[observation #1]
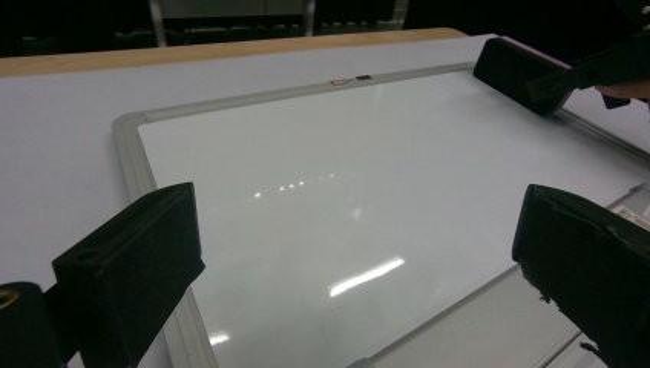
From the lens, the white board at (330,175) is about 24.8 centimetres away.
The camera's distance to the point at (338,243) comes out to 20.5 centimetres.
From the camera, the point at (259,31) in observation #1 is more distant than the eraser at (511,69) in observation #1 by 166.2 centimetres.
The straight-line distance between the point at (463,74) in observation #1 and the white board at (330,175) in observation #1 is 28.6 centimetres.
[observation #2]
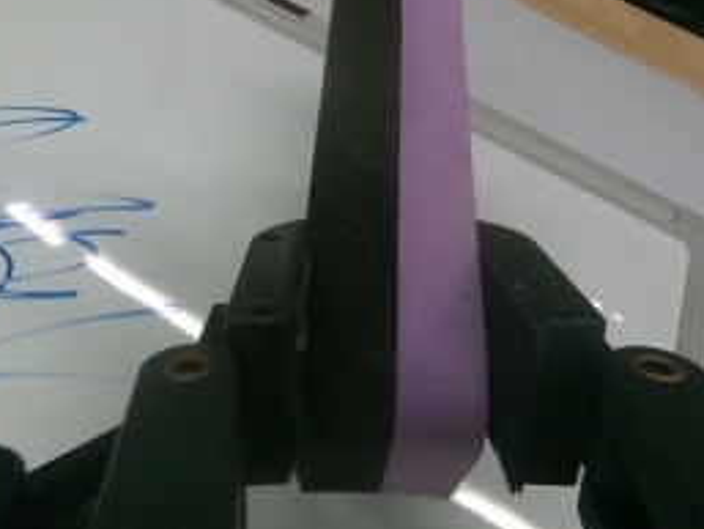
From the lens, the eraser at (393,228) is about 9.1 centimetres away.
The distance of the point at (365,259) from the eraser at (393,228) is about 0.7 centimetres.
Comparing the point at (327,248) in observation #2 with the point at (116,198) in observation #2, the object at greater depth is the point at (116,198) in observation #2.
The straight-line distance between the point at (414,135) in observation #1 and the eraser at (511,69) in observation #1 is 17.7 centimetres.
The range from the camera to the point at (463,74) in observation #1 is 42.8 centimetres.
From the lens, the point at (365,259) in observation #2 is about 8.9 centimetres away.
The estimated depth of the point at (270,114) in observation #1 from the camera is 29.8 centimetres.
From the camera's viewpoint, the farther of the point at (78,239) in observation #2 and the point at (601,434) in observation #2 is the point at (78,239) in observation #2.
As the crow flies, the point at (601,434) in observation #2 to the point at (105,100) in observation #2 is 18.8 centimetres.
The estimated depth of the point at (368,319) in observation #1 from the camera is 17.2 centimetres.
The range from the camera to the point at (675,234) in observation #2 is 22.8 centimetres.
